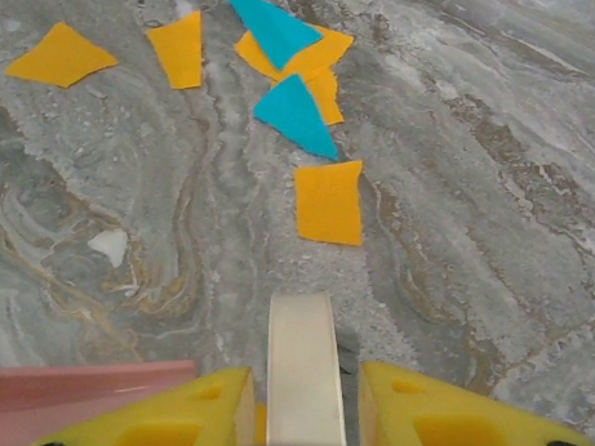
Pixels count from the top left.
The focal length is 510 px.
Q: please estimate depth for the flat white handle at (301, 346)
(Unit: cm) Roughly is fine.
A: 16
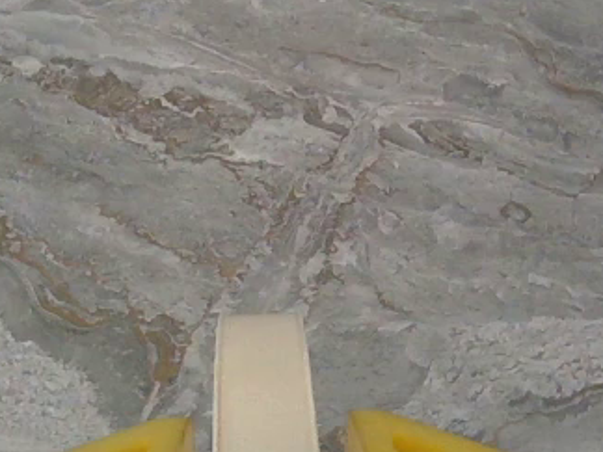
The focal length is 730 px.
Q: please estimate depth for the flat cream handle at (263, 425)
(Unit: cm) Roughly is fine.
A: 10
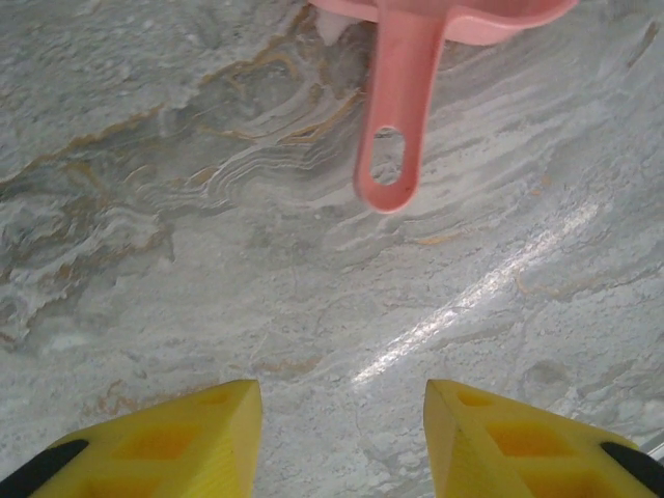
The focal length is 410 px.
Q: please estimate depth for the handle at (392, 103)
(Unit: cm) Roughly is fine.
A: 16
